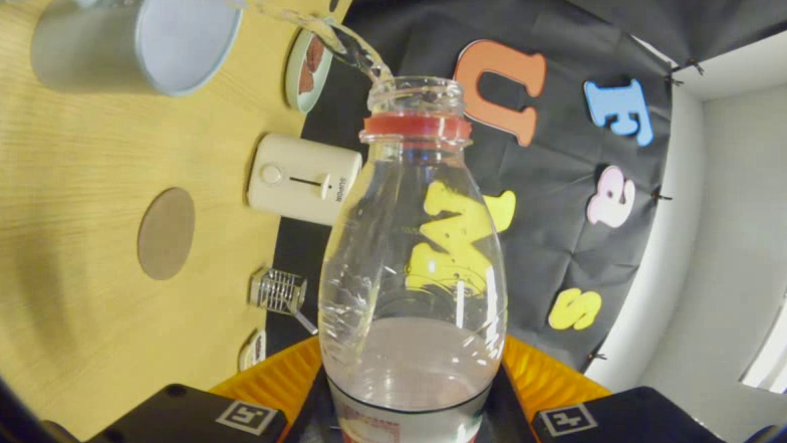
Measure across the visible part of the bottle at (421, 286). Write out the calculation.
True size ~ 5.3 cm
Edges: (320, 286), (505, 286)
Size in pixels = 505 - 320 = 185 px
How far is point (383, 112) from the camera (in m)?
0.089
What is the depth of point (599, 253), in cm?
108.9
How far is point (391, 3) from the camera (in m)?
0.751
